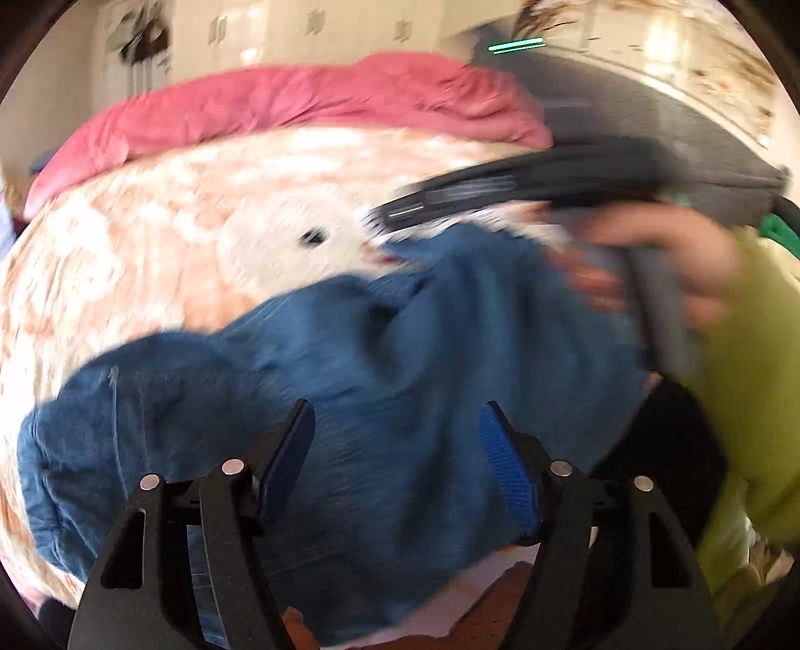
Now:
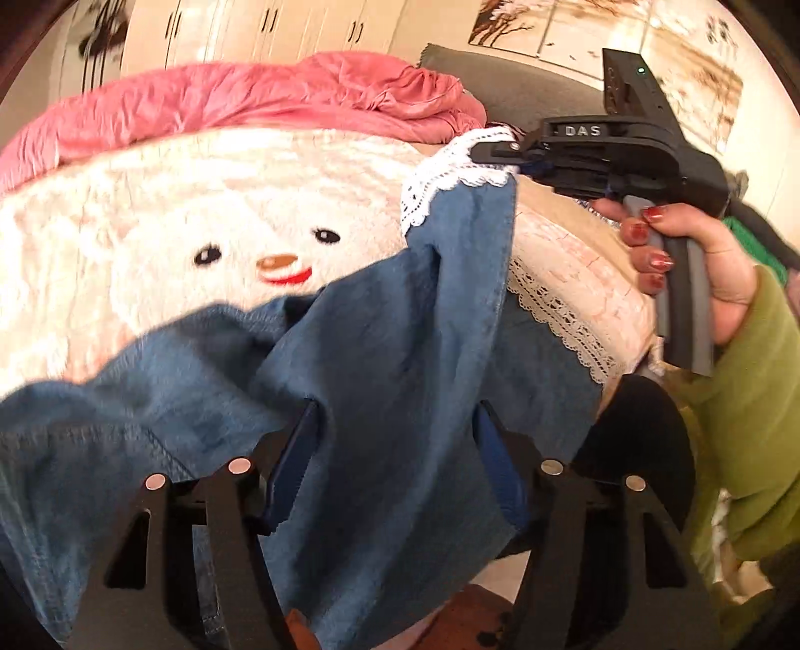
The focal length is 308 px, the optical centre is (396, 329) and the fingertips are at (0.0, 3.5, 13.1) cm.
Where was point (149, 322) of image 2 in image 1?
[270, 291]
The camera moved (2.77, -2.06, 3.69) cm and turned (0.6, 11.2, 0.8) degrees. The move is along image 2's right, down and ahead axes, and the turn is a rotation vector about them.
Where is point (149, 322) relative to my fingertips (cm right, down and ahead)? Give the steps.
Match in image 1: (270, 291)
Lens distortion: too large to triangulate
Estimated depth ≈ 15.2 cm
Right of the camera ≈ -16.1 cm
Down from the camera ≈ -0.5 cm
Offset = (right, down, depth) - fingertips = (-16.1, -0.5, 15.2) - (0.0, 3.5, 13.1) = (-16.1, -4.0, 2.1) cm
Between the fingers? no
